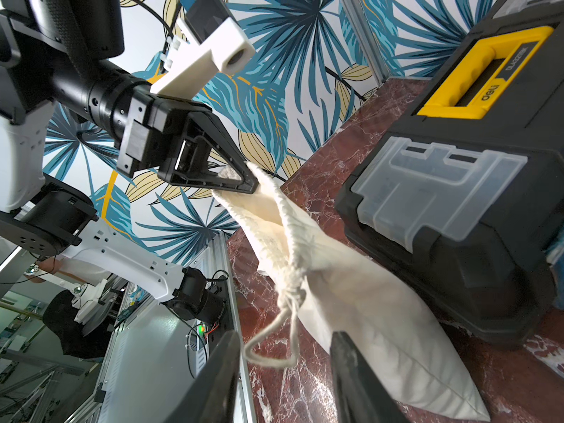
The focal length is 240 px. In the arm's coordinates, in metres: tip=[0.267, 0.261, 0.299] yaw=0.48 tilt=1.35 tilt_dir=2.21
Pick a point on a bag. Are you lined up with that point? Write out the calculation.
Bag: pixel (403, 362)
Where the gripper would land, going straight down: (381, 400)
Error right in the image ~ 0.015 m
Error up in the image ~ 0.026 m
Image right, in the arm's axes = (cos(yaw), sin(yaw)) = (cos(0.48), sin(0.48)) = (0.887, 0.462)
Image up, in the arm's axes = (-sin(yaw), cos(yaw)) = (-0.462, 0.887)
Move = error right * image right + error up * image up = 0.015 * (0.887, 0.462) + 0.026 * (-0.462, 0.887) = (0.001, 0.030) m
Target = tip + move = (0.267, 0.261) + (0.001, 0.030) = (0.268, 0.291) m
Distance to move = sqrt(0.001**2 + 0.030**2) = 0.030 m
Lined up (within 0.02 m)? 0.030 >= 0.02, so no
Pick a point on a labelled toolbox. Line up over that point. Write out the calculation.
Labelled toolbox: pixel (502, 156)
Where the gripper would land, going straight down: (381, 400)
Error right in the image ~ 0.144 m
Error up in the image ~ 0.135 m
Image right, in the arm's axes = (cos(yaw), sin(yaw)) = (cos(0.48), sin(0.48)) = (0.887, 0.462)
Image up, in the arm's axes = (-sin(yaw), cos(yaw)) = (-0.462, 0.887)
Move = error right * image right + error up * image up = 0.144 * (0.887, 0.462) + 0.135 * (-0.462, 0.887) = (0.065, 0.186) m
Target = tip + move = (0.267, 0.261) + (0.065, 0.186) = (0.332, 0.447) m
Distance to move = sqrt(0.065**2 + 0.186**2) = 0.197 m
Lined up before moving (within 0.02 m)? 0.197 >= 0.02, so no
